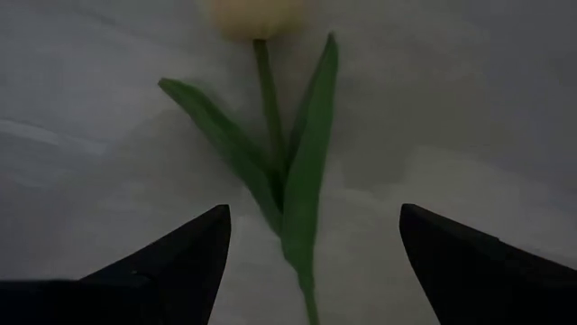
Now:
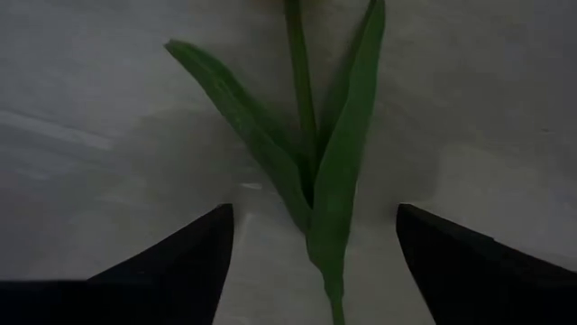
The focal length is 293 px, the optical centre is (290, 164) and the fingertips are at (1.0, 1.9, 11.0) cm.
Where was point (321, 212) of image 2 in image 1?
[290, 217]
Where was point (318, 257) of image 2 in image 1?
[291, 256]
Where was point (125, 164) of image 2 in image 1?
[120, 174]
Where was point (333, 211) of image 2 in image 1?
[300, 216]
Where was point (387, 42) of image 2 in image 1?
[341, 74]
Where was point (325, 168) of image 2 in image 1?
[291, 181]
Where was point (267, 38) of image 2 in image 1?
[241, 71]
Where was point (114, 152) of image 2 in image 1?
[107, 160]
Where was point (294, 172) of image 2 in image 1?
[265, 185]
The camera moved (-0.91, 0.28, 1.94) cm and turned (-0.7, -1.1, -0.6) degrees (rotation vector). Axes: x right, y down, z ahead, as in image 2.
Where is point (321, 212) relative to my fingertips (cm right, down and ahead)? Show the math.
Same point in image 1: (290, 217)
Lens distortion: small
With the camera's turn undone = (290, 217) rotated by (0.7, 1.1, 0.6) degrees = (295, 213)
Parallax in x = 295 - 321 = -26 px
Pixels from centre = 295 - 290 = 5 px
Depth = (focal length * move right - pixels from centre * move ahead) / parallax = (293 * (-0.91) - 5 * 1.94) / (-26) = (-266.63 - 9.7) / (-26) = -276.33 / (-26) = 10.6 cm
Right of the camera = (x - centre x) * depth / focal length = (321 - 290) * 10.6 / 293 = 1.1 cm
Down from the camera = (y - centre y) * depth / focal length = (212 - 164) * 10.6 / 293 = 1.7 cm
From the fingertips = (right, down, depth) - fingertips = (1.1, 1.7, 10.6) - (1.0, 1.9, 11.0) = (0.1, -0.2, -0.4) cm
Would the fingertips close on that exact spot? yes
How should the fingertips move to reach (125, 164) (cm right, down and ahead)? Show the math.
Same point in image 1: (120, 174)
Lens distortion: small
With the camera's turn undone = (120, 174) rotated by (0.7, 1.1, 0.6) degrees = (127, 169)
Parallax in y = 169 - 164 = 5 px, too small to triangulate
Depth ~ 10.7 cm
Right of the camera = (x - centre x) * depth / focal length = (125 - 290) * 10.7 / 293 = -6.0 cm
Down from the camera = (y - centre y) * depth / focal length = (164 - 164) * 10.7 / 293 = 0.0 cm
From the fingertips = (right, down, depth) - fingertips = (-6.0, 0.0, 10.7) - (1.0, 1.9, 11.0) = (-7.0, -1.9, -0.3) cm
Would the fingertips close on that exact spot? no
